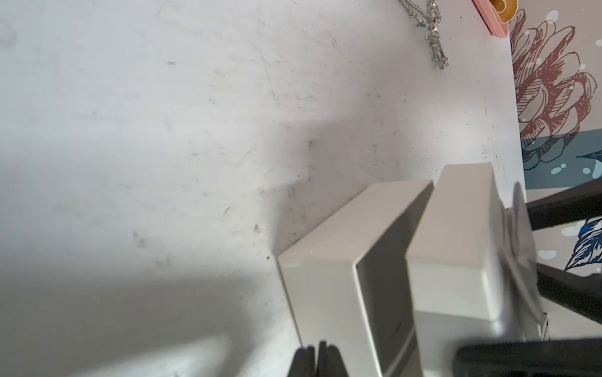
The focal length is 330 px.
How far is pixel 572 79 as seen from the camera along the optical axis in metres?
0.523

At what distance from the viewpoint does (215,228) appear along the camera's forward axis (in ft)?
0.317

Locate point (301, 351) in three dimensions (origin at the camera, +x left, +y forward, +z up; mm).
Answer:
(0, 90, -41)

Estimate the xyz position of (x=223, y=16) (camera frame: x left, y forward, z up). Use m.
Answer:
(0.024, 0.101, 0.050)

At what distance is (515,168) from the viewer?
0.466m

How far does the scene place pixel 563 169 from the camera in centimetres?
54.5

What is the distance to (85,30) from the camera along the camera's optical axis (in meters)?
0.074

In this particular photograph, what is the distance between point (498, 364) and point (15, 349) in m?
0.103

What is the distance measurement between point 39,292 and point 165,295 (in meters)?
0.026

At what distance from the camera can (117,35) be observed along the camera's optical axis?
7.9 centimetres

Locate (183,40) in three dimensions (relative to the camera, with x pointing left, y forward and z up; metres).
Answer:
(0.032, 0.091, 0.038)

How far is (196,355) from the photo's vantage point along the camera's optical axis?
9.1cm

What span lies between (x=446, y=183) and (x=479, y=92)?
28.2cm

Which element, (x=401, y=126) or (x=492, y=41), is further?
(x=492, y=41)

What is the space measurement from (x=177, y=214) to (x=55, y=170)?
2.8 centimetres

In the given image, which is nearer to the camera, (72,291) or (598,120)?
(72,291)

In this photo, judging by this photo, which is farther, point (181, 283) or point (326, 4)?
point (326, 4)

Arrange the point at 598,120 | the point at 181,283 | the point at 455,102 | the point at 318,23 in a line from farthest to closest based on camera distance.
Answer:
the point at 598,120 → the point at 455,102 → the point at 318,23 → the point at 181,283

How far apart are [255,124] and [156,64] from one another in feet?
0.111

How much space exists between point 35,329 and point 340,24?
0.147 metres

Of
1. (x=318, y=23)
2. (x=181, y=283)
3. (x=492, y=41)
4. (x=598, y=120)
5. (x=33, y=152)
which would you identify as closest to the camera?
(x=33, y=152)

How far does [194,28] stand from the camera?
94mm

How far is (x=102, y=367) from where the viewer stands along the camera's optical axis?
0.075m
